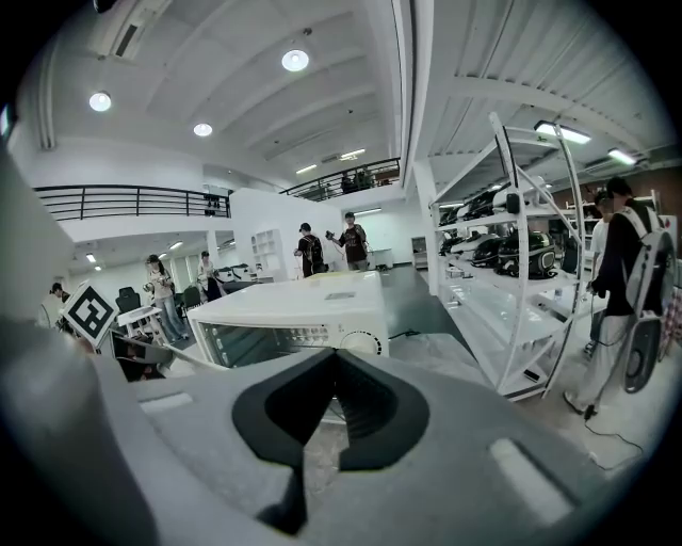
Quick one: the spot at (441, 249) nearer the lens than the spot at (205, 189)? yes
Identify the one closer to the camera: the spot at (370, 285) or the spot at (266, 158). That would be the spot at (370, 285).
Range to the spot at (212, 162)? That's 3.96 m.
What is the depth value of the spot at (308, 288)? About 0.35 m from the camera.
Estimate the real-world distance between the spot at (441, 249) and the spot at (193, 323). Somewhere around 2.69 m.
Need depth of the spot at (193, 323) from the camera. Its depth is about 0.28 m.
